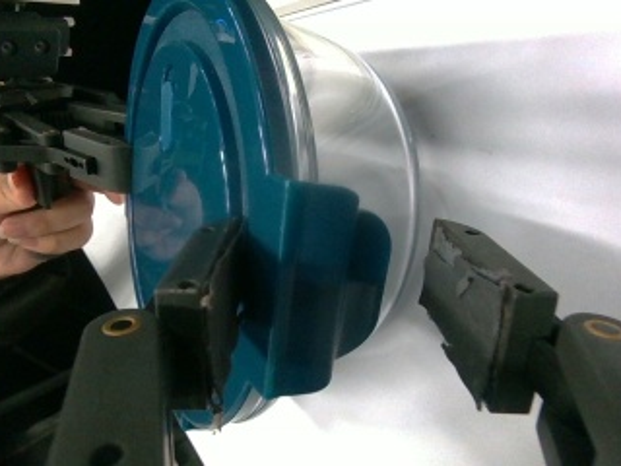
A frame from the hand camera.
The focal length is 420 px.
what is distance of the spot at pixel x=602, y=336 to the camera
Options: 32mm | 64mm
64mm
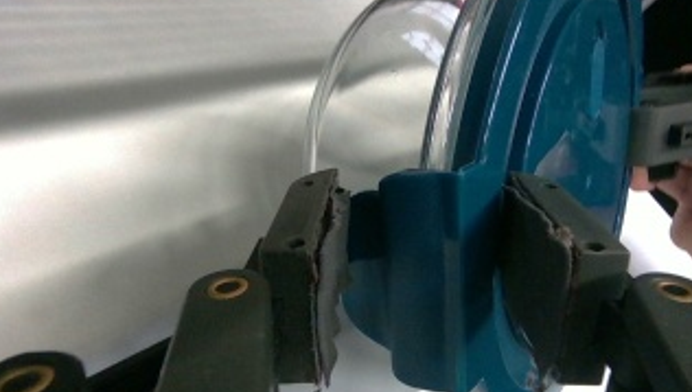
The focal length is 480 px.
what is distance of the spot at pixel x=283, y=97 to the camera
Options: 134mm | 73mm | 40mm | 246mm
246mm
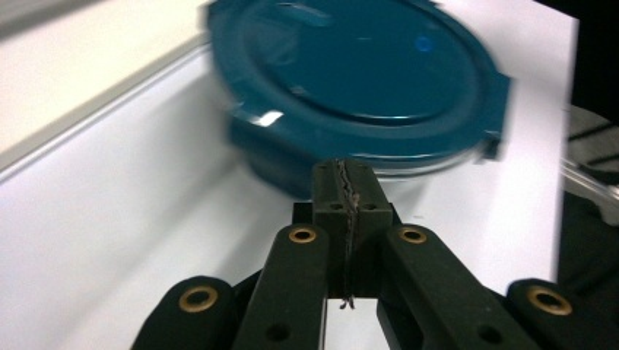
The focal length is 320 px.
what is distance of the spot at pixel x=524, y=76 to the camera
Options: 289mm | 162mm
289mm
